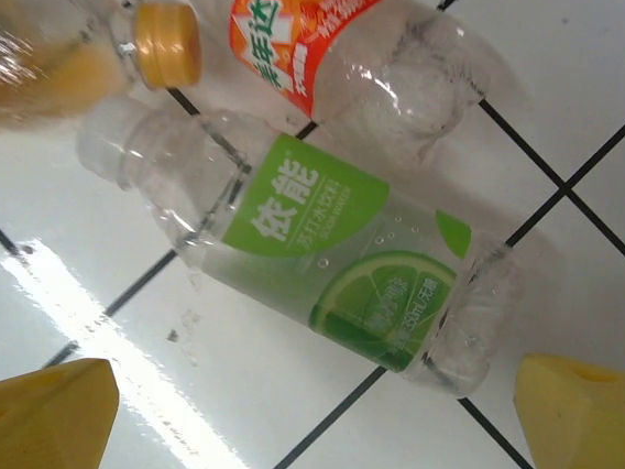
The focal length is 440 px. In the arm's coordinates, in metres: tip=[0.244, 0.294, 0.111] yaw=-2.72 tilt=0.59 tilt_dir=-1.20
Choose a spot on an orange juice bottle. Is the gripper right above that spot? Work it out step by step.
Orange juice bottle: at (45, 44)
Going straight down, the gripper lands at: (307, 326)
Error right in the image ≈ -0.094 m
Error up in the image ≈ 0.107 m
Image right, in the arm's axes = (cos(yaw), sin(yaw)) = (cos(-2.72), sin(-2.72)) = (-0.912, -0.409)
Image up, in the arm's axes = (-sin(yaw), cos(yaw)) = (0.409, -0.912)
Move = error right × image right + error up × image up = -0.094 × (-0.912, -0.409) + 0.107 × (0.409, -0.912) = (0.129, -0.059) m
New position = tip + move = (0.244, 0.294) + (0.129, -0.059) = (0.373, 0.235) m
Distance to move = √(0.129² + (-0.059)²) = 0.142 m
Lined up (within 0.02 m)? 0.142 ≥ 0.02, so no
